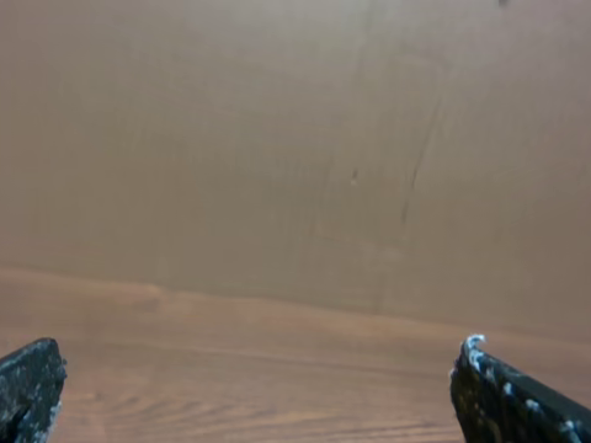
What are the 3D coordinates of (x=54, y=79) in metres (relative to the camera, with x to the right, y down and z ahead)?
(-0.337, -0.200, 0.532)

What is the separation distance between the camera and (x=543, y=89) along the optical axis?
0.656 metres

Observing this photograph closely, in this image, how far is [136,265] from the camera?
2.040ft

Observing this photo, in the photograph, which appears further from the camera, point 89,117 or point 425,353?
point 425,353

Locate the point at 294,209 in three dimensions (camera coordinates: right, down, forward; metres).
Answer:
(-0.002, -0.019, 0.644)

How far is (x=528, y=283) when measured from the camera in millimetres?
756

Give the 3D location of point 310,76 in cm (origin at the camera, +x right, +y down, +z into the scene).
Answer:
(2.2, -21.3, 59.2)

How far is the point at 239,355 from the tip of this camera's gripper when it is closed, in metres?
0.437

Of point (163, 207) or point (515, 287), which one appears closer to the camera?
point (163, 207)

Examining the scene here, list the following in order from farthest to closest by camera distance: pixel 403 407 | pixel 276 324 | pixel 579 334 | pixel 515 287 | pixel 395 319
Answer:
1. pixel 579 334
2. pixel 515 287
3. pixel 395 319
4. pixel 276 324
5. pixel 403 407

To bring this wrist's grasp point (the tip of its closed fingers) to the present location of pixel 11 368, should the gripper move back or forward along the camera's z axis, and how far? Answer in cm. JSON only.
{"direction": "back", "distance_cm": 2.2}

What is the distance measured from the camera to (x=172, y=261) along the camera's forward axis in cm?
63.1

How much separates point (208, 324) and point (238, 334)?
45 millimetres

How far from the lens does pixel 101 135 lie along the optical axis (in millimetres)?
563

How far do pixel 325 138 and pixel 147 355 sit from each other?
39.6 cm

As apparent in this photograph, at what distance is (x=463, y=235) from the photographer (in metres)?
0.708

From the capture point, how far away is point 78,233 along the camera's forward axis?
1.947 feet

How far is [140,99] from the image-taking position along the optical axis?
0.559 metres

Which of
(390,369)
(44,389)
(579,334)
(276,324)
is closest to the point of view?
(44,389)

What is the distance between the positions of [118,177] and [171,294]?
19.7 cm

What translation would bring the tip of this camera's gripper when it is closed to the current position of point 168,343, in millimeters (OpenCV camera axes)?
(-152, 120, 396)

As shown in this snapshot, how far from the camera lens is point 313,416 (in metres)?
0.428

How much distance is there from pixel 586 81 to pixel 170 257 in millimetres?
717

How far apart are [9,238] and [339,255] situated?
522 mm

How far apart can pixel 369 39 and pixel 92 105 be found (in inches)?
16.20

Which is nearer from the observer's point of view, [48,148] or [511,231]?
[48,148]

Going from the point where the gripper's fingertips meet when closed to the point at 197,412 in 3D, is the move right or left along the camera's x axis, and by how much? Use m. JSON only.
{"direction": "left", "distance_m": 0.090}
